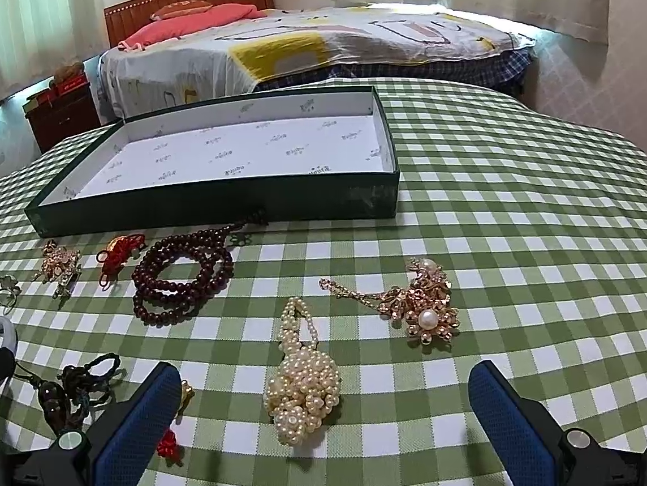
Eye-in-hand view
the green checked cloth depth (from camera) (cm):
17.3
true width of the gold pearl brooch @ column 302, row 392 (cm):
2.6
sensor-to-gold pearl brooch @ column 302, row 392 distance (cm):
12.9
